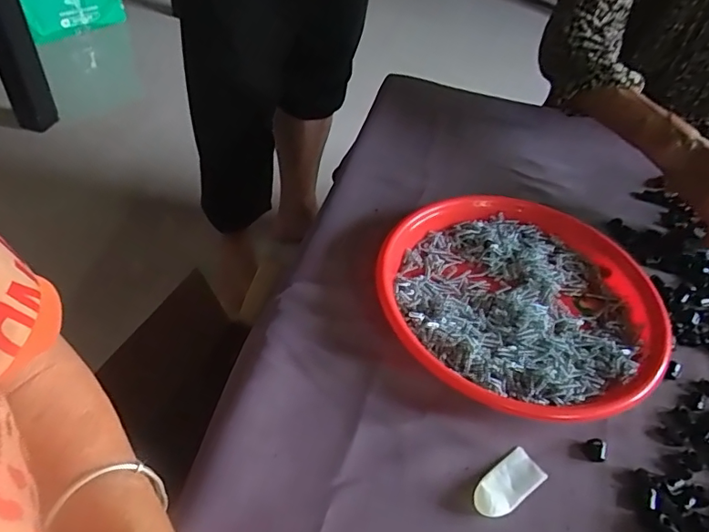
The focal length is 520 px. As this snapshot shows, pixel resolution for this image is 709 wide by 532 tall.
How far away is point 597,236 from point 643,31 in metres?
0.314

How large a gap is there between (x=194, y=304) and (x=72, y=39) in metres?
1.496

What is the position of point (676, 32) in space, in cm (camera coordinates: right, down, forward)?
(38.1, -27.7, 61.6)

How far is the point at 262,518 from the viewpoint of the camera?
0.318m

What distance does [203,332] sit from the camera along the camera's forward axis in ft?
2.626

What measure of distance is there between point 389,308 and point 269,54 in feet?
2.876

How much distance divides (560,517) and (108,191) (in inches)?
47.44

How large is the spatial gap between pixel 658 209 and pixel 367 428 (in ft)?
1.356

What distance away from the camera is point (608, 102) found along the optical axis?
0.552 meters

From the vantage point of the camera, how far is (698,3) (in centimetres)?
58.7

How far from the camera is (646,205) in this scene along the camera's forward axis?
568 mm

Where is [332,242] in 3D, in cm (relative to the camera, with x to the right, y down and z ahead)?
(-2.1, -2.2, 49.3)

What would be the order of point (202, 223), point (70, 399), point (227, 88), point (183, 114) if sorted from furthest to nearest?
point (183, 114) > point (202, 223) > point (227, 88) > point (70, 399)

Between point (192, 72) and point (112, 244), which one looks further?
point (112, 244)

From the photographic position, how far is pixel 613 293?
0.463 meters

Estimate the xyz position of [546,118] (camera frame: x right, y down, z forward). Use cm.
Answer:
(24.9, -19.1, 67.4)

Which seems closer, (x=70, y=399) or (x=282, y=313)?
(x=70, y=399)

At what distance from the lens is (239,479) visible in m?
0.331

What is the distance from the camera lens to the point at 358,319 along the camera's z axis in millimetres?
427

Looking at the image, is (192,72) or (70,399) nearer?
(70,399)

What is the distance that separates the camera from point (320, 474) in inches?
13.50

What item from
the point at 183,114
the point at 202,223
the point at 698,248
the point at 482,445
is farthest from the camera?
the point at 183,114

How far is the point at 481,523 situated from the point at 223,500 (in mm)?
162
